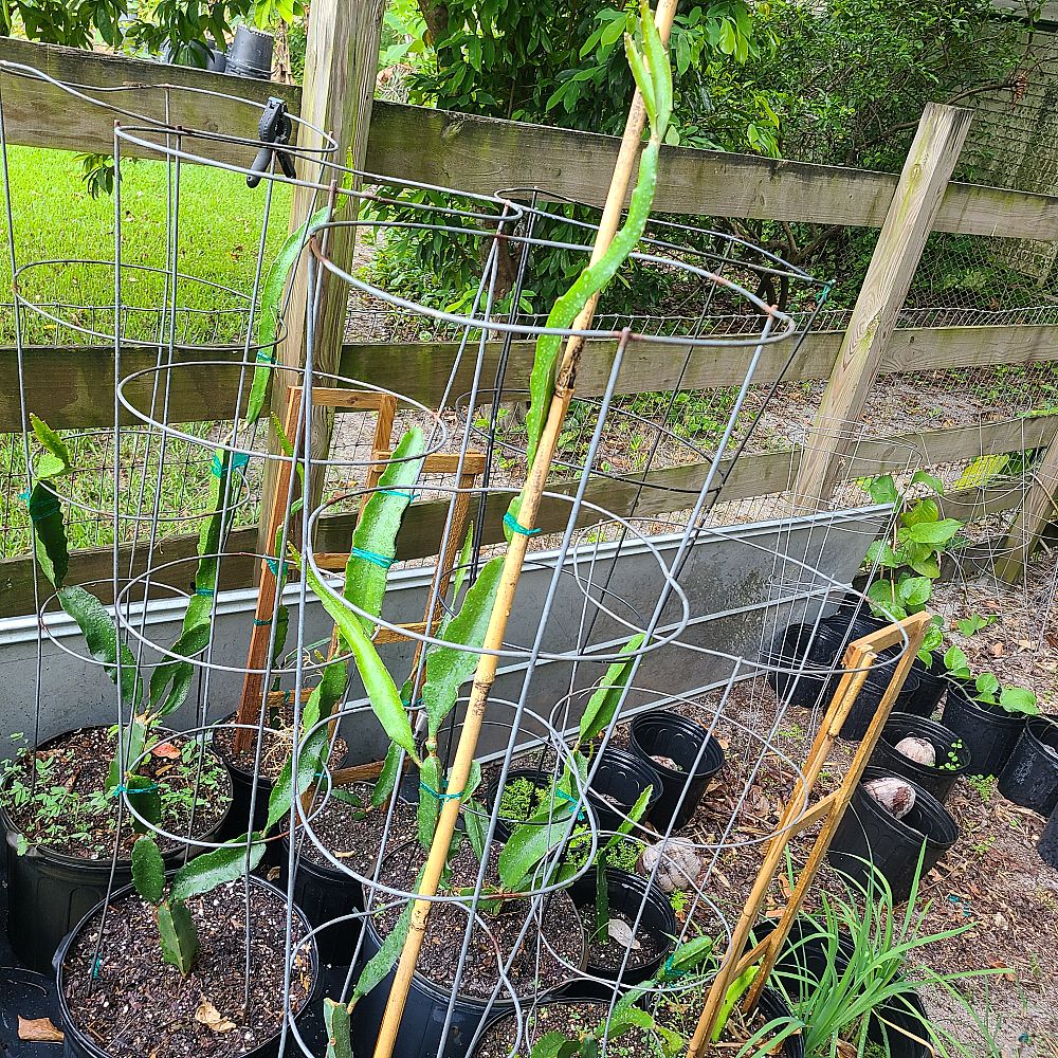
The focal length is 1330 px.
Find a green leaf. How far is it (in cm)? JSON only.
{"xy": [273, 310], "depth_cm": 186.9}
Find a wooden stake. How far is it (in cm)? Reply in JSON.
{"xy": [882, 296], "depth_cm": 327.6}
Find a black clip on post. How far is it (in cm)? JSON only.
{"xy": [274, 135], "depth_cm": 175.3}
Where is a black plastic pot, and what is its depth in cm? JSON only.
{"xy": [891, 839], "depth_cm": 274.4}
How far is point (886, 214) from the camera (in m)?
3.222
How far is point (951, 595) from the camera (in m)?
4.226
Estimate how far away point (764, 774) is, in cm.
306.7
